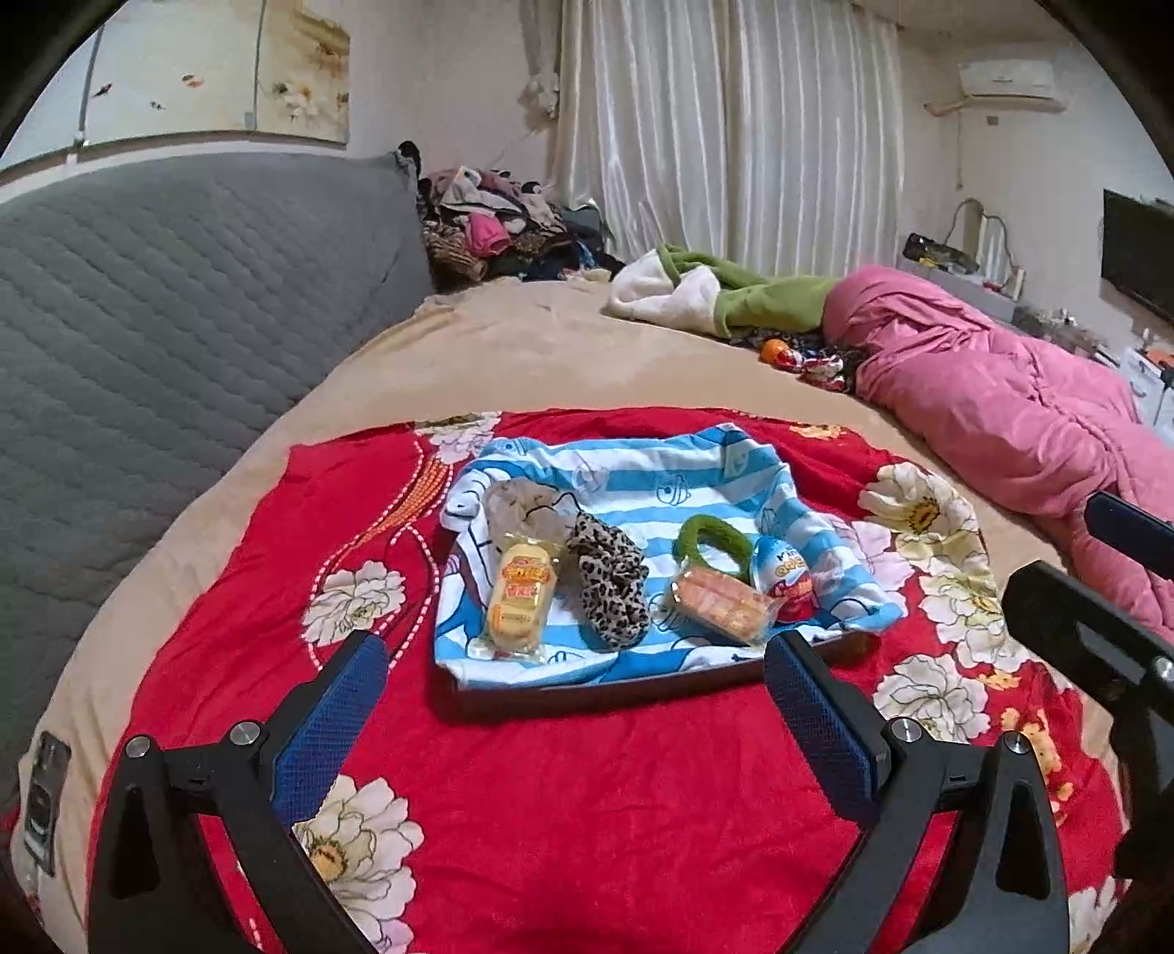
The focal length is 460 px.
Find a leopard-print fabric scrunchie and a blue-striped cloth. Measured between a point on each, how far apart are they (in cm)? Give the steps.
Leopard-print fabric scrunchie: at (613, 571), depth ~ 34.0 cm
Blue-striped cloth: at (637, 485), depth ~ 45.4 cm
Gap in the image plane ~ 7.7 cm
Depth gap = 45.4 - 34.0 = 11.4 cm
Distance = sqrt(gap in the image plane**2 + depth gap**2) = sqrt(7.7**2 + 11.4**2) = 13.8 cm
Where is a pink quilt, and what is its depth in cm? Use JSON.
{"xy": [952, 392], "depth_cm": 50.5}
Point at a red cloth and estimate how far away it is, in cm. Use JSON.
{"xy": [670, 826], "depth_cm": 21.1}
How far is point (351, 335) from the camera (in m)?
0.977
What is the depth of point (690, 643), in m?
0.323
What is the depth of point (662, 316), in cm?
100.2
